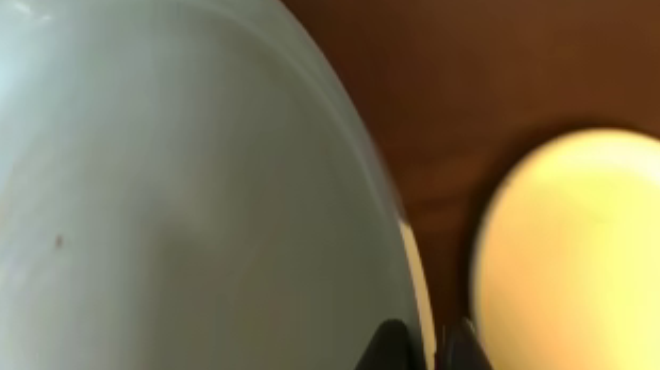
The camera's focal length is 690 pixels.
The distance between the camera and the plate located at (81,237) comes out to 162 mm.
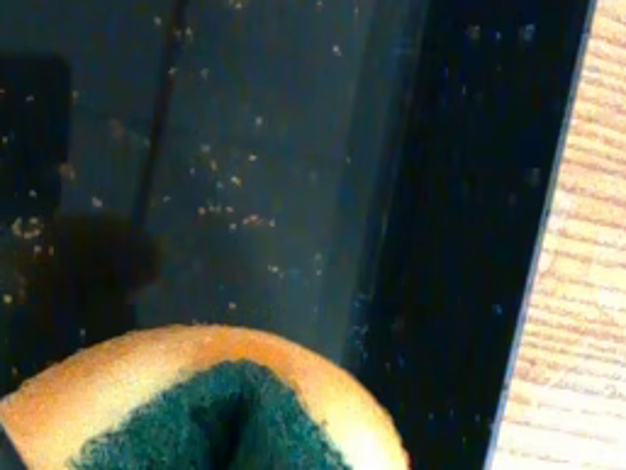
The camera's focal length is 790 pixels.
The distance between the camera and the surface at (446,437) comes out to 140 mm.
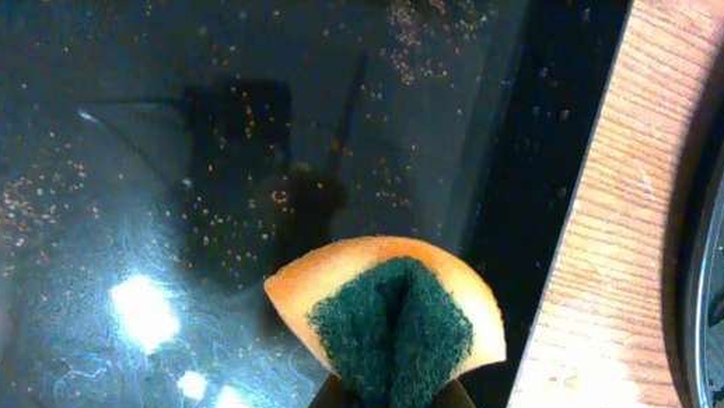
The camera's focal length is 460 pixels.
The distance between the camera and the sponge located at (390,323) comes out to 81 mm.
